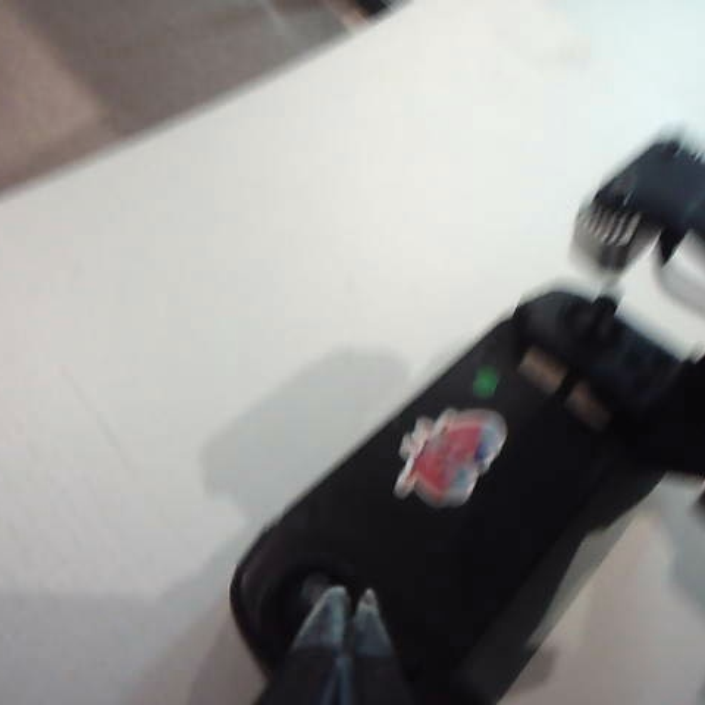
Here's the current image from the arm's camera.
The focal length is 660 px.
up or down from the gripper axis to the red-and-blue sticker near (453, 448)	down
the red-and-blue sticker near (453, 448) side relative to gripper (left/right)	right
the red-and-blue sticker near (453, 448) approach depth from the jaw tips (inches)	5.9
